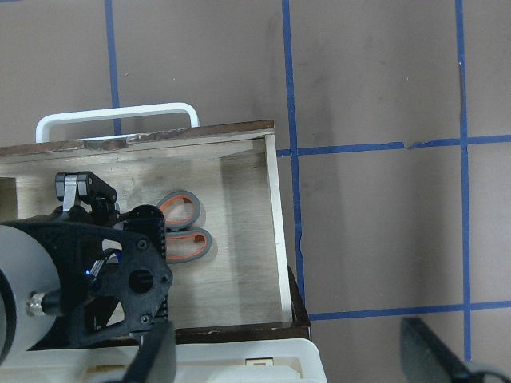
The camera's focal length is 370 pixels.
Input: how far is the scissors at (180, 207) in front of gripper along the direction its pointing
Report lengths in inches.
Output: Around 10.2 in to go.
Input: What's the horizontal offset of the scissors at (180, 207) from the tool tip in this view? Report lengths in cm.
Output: Estimate: 10.0 cm to the left.
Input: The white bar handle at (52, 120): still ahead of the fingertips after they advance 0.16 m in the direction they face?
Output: Yes
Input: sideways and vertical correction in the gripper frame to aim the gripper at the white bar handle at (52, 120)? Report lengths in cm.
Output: Go 22.8 cm to the left and 11.2 cm up.
